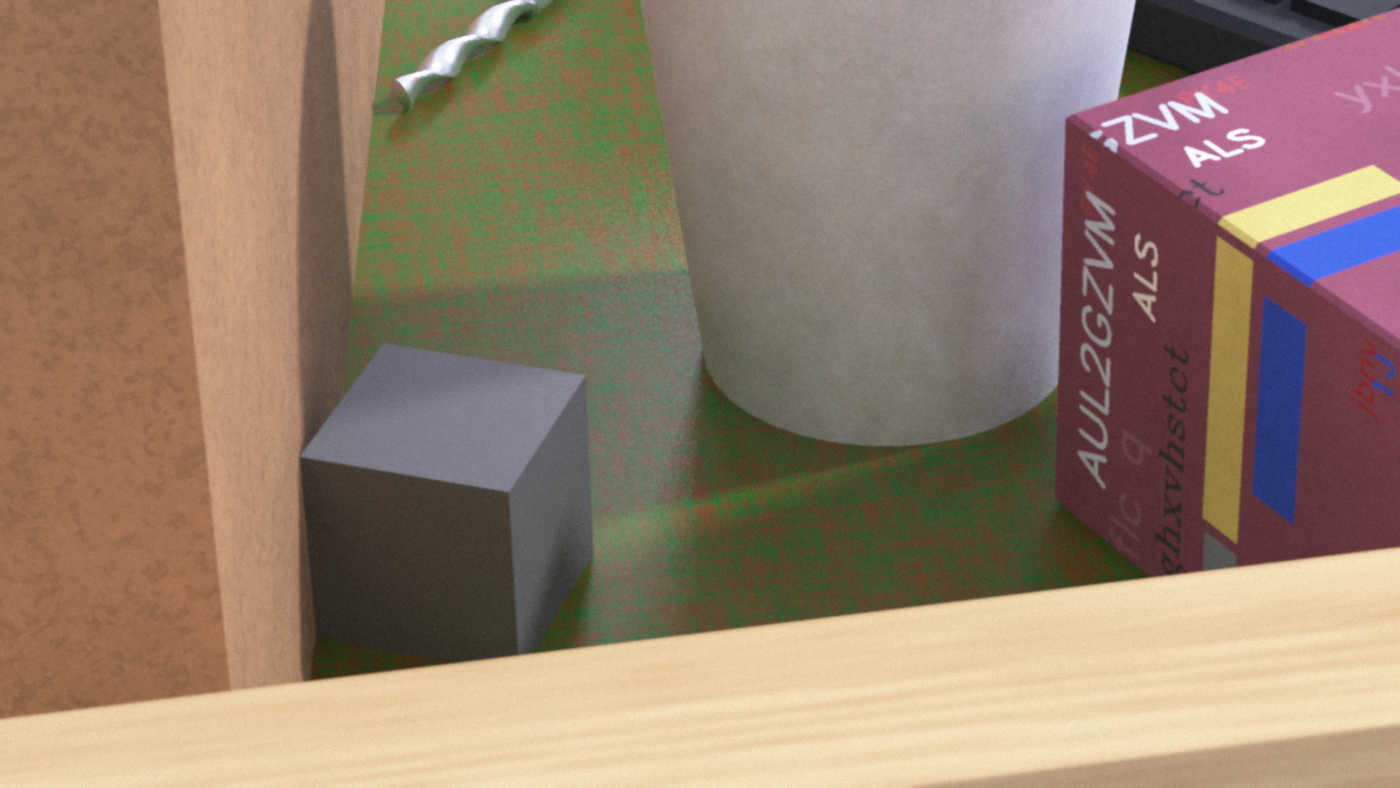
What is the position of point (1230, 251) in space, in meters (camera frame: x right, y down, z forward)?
(0.070, -0.019, 0.548)

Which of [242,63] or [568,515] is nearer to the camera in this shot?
[242,63]

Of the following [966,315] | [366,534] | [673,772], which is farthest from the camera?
[966,315]

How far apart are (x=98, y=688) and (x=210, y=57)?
0.074 meters

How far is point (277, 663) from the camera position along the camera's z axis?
1.751 ft

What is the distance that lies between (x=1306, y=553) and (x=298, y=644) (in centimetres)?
13.7

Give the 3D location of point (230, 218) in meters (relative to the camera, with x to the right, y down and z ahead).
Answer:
(-0.056, -0.021, 0.494)

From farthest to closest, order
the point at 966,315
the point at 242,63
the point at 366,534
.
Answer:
1. the point at 966,315
2. the point at 366,534
3. the point at 242,63

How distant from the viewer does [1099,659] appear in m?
0.288

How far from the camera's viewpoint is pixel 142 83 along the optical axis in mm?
438

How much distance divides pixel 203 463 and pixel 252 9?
0.083 metres

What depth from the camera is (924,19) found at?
57.3 centimetres

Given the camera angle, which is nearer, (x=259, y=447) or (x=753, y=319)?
(x=259, y=447)

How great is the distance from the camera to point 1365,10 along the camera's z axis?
2.301 ft

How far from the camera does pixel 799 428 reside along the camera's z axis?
0.625 meters

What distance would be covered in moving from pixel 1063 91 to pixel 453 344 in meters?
0.114

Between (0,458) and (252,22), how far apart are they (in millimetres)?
84

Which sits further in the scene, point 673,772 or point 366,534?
point 366,534

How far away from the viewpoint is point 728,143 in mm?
598

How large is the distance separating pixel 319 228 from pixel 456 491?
0.210ft

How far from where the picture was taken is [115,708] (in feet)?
0.937

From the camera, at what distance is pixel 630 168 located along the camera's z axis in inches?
27.40

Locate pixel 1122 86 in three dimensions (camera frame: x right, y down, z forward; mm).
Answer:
(73, -53, 716)
